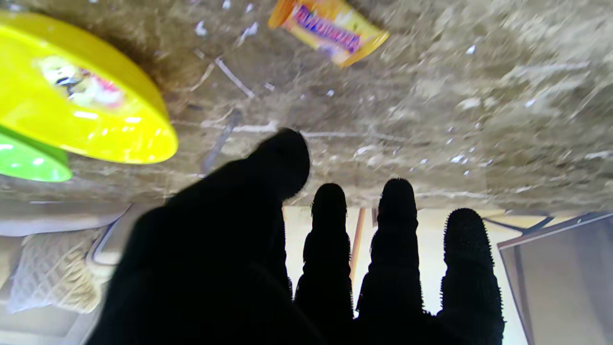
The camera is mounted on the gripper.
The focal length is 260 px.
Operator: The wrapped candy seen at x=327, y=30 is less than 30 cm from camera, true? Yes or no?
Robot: yes
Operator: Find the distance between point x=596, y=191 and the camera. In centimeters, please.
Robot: 32 cm
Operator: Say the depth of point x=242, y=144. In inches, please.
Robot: 12 in
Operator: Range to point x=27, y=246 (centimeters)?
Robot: 56 cm
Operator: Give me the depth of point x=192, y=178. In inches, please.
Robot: 16 in
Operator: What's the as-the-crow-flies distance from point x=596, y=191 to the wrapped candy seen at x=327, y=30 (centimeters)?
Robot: 41 cm
